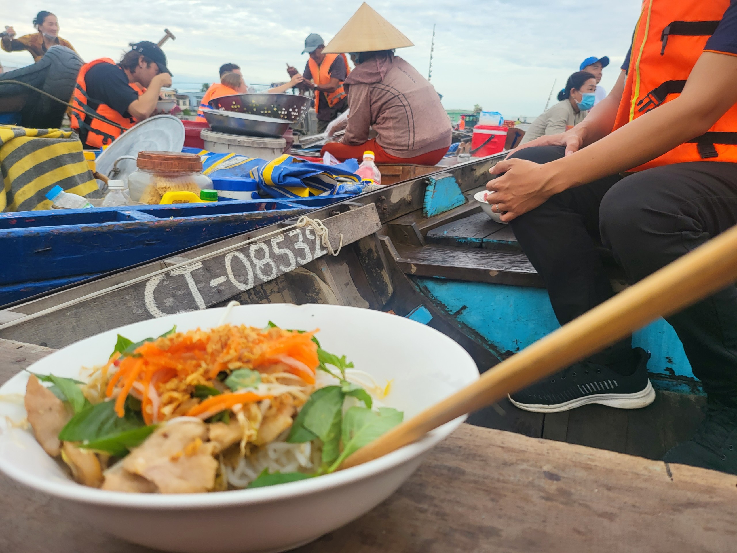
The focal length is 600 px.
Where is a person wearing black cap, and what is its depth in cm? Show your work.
Pixel: (118, 93)
Edge pixels: (77, 132), (163, 51)
Span in the image = sqrt((163 - 77)^2 + (132 - 51)^2) = 118 px
True span: about 70.0 cm
Distance = focal length * true span / span in the image = 600 * 70.0 / 118 = 355.9 cm
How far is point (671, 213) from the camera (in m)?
1.255
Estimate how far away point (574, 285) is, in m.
1.483
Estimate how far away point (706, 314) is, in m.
1.235
